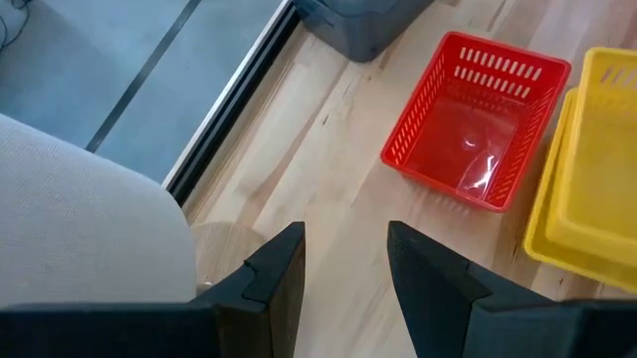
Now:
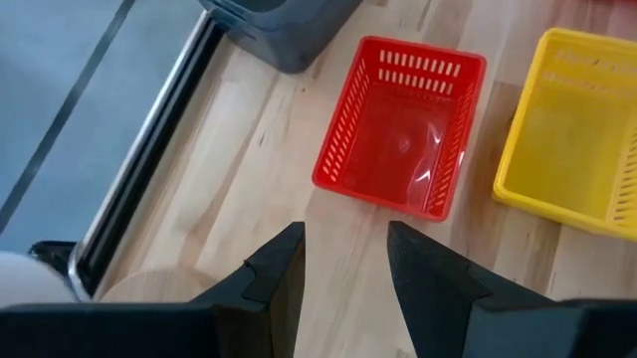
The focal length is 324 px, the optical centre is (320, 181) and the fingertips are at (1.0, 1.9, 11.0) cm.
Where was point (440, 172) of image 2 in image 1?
[504, 170]
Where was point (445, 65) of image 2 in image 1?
[525, 67]
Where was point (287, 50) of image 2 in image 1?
[361, 39]
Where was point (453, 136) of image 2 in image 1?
[522, 139]
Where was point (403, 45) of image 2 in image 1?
[486, 43]
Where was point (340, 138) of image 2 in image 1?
[410, 125]
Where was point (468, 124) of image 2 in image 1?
[541, 128]
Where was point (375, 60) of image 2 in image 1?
[455, 56]
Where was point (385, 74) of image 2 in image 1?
[462, 71]
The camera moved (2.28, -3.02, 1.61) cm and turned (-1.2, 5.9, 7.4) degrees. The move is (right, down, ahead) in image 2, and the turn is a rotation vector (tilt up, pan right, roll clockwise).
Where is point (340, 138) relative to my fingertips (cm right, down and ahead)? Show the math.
Same point in image 1: (410, 125)
Lens distortion: small
With the camera's turn undone = (410, 125) rotated by (1.2, -5.9, -7.4) degrees = (367, 110)
Parallax in y = 110 - 138 = -28 px
Pixels from centre = 110 - 181 = -71 px
Depth = (focal length * move down - pixels from centre * move ahead) / parallax = (324 * (-3.02) - (-71) * 1.61) / (-28) = (-978.48 - (-114.31)) / (-28) = -864.17 / (-28) = 30.9 cm
Right of the camera = (x - centre x) * depth / focal length = (340 - 320) * 30.9 / 324 = 1.9 cm
Down from the camera = (y - centre y) * depth / focal length = (138 - 181) * 30.9 / 324 = -4.1 cm
From the fingertips = (right, down, depth) - fingertips = (1.9, -4.1, 30.9) - (1.0, 1.9, 11.0) = (0.9, -6.0, 19.9) cm
Between the fingers? no
